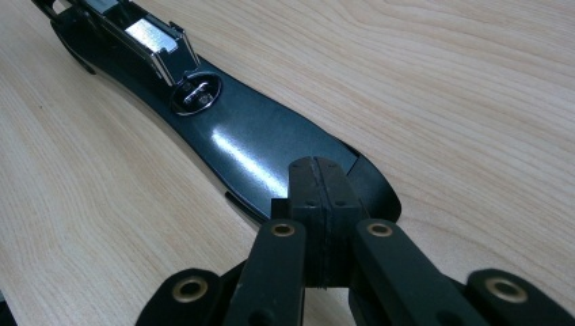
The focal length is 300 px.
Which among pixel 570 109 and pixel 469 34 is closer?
pixel 570 109

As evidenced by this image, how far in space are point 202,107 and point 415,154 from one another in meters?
0.102

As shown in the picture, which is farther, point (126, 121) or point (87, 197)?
point (126, 121)

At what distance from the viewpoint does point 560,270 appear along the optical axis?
0.107 m

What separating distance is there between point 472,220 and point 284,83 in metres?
0.112

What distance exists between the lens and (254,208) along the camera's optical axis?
11.7 centimetres

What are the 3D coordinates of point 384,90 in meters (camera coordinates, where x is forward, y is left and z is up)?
(0.155, -0.051, 0.038)

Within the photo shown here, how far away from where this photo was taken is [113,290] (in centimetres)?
12.1

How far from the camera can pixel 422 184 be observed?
0.421 ft

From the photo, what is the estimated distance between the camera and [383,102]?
0.495ft

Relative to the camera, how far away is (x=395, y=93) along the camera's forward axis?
0.153m

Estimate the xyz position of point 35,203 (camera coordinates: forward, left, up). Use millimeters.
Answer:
(146, 125, -20)

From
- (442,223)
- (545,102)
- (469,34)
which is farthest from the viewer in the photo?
(469,34)

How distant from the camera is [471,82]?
5.93 inches

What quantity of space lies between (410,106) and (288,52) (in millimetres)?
77

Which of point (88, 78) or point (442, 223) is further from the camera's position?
point (88, 78)

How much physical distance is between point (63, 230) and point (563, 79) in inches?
9.93

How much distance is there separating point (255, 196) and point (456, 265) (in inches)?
3.21

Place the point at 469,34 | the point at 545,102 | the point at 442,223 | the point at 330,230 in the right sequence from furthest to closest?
the point at 469,34 > the point at 545,102 > the point at 442,223 > the point at 330,230

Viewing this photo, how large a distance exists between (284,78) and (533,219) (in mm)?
132

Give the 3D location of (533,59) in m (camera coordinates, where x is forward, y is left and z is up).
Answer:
(0.153, -0.129, 0.054)

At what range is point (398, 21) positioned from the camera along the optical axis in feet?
0.583

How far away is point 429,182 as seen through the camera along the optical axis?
0.420 feet
